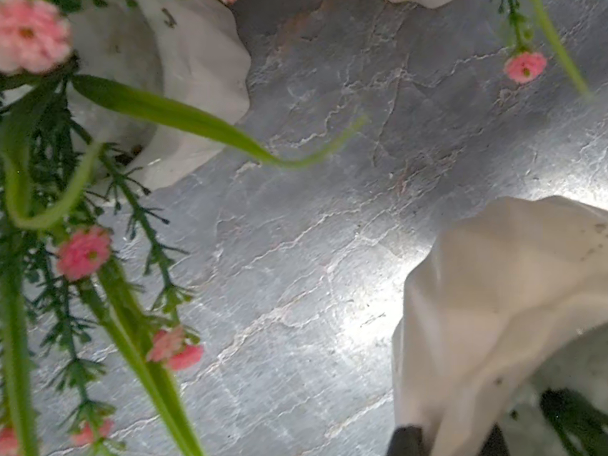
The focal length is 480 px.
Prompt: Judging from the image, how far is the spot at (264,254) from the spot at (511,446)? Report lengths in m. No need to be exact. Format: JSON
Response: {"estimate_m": 0.19}

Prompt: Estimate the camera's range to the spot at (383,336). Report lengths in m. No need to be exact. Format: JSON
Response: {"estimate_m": 0.26}

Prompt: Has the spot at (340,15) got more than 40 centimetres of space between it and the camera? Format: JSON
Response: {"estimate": false}

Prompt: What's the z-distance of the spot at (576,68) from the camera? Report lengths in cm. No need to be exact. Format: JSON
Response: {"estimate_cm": 21}

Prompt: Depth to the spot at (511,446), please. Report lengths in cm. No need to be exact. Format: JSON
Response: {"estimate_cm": 8}

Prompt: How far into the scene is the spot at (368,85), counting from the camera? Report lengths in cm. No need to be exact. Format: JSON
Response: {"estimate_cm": 23}

